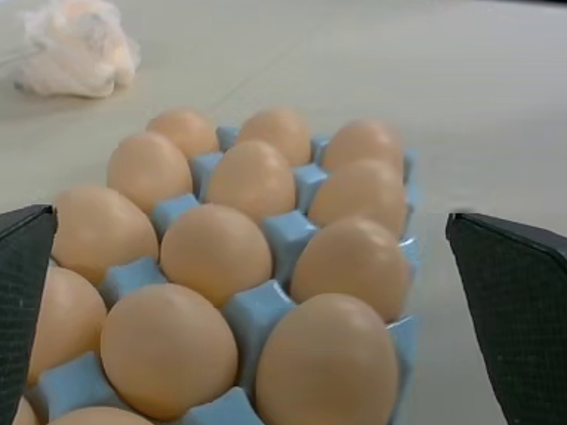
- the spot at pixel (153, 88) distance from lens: 17.8 inches
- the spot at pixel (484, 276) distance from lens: 3.8 inches
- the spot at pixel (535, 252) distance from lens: 3.3 inches
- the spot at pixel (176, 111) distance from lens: 11.8 inches
